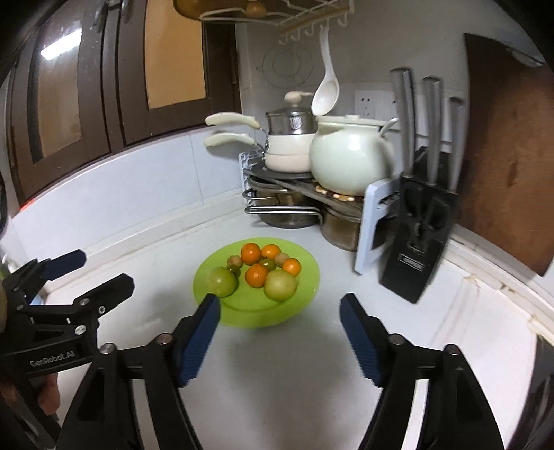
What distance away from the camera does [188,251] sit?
463mm

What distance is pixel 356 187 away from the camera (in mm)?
313

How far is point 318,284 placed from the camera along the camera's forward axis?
33.0cm

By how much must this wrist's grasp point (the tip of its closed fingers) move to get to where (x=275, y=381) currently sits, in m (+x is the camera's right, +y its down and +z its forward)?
(-0.007, 0.139, 0.089)

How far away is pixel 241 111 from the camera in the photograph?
56.6 centimetres

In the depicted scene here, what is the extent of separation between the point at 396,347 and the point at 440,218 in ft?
0.69

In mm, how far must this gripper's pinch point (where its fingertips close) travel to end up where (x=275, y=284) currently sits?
179

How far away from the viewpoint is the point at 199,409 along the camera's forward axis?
7.18 inches

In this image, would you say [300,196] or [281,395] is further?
[300,196]

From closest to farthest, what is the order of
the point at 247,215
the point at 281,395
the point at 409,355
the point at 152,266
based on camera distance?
the point at 409,355 → the point at 281,395 → the point at 152,266 → the point at 247,215

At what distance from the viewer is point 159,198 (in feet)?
1.58

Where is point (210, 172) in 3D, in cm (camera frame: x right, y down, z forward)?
(-18.9, -17.8, 53.7)

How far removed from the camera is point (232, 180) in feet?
1.93

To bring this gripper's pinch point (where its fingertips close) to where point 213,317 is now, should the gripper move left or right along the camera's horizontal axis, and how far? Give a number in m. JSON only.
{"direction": "left", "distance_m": 0.036}

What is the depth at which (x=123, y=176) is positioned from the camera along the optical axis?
1.310 ft

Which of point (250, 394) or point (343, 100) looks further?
point (343, 100)

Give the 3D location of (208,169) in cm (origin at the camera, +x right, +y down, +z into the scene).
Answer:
(-19.2, -18.5, 52.9)

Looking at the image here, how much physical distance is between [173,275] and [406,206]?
0.43 metres

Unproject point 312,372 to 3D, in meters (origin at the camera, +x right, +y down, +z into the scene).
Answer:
(0.041, 0.167, 0.227)

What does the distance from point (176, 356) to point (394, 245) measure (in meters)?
0.32

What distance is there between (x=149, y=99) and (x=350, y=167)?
0.54m

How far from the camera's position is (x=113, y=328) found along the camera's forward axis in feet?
0.89

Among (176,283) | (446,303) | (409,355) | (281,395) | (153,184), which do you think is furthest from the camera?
(153,184)

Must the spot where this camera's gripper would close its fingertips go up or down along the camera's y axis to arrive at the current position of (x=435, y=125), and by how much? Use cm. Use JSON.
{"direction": "up", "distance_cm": 15.1}

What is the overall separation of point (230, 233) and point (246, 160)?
201mm

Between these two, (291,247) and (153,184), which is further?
(153,184)

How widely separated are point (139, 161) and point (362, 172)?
48.6cm
